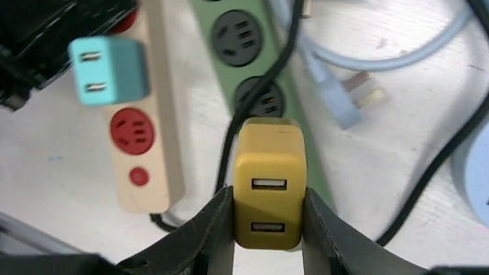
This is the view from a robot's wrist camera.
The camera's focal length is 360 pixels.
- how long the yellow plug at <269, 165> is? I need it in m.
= 0.05
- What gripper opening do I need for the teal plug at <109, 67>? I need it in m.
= 0.05
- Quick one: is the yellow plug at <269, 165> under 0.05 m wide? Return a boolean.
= true
